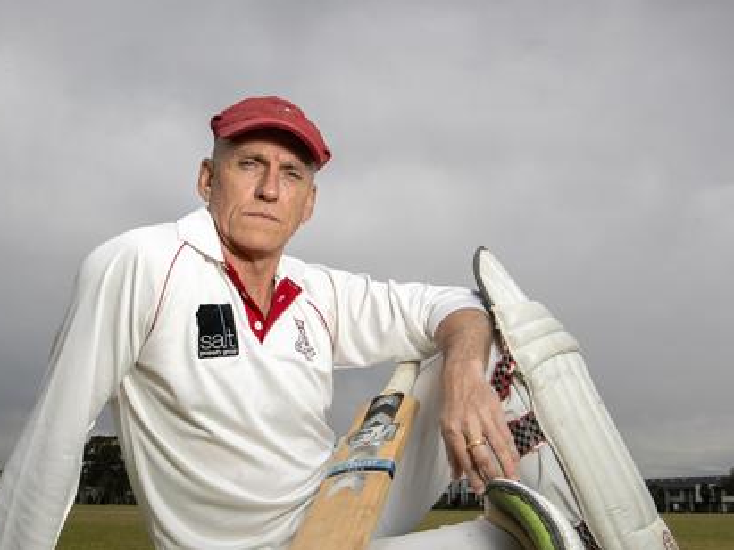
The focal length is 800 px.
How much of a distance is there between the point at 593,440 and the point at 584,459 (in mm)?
66

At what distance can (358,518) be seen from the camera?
1.98 metres

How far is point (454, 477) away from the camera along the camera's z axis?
90.6 inches

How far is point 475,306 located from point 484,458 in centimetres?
65

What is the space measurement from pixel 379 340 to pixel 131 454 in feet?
2.86

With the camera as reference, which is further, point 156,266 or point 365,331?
point 365,331

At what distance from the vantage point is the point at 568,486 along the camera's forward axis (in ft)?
7.57

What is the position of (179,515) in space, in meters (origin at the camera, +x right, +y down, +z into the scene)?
(-0.52, 0.67, 2.19)

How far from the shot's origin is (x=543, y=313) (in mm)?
2512

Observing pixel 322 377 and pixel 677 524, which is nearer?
pixel 322 377

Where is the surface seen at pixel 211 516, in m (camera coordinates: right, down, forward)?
(-0.42, 0.66, 2.15)

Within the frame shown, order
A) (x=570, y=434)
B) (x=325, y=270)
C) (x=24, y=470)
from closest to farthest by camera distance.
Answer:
(x=24, y=470)
(x=570, y=434)
(x=325, y=270)

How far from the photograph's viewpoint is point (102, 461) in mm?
75170

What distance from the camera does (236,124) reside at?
2.39 meters

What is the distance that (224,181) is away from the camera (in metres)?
2.45

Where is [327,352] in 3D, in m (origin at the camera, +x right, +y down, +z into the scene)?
(-0.13, 0.25, 2.54)

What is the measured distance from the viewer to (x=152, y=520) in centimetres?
222

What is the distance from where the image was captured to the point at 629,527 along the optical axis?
88.0 inches

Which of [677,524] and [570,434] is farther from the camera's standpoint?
[677,524]

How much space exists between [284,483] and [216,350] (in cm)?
41

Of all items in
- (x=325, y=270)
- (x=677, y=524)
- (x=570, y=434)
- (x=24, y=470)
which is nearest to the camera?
(x=24, y=470)

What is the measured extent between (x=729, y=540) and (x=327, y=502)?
11916mm

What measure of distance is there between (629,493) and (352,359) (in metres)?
0.96
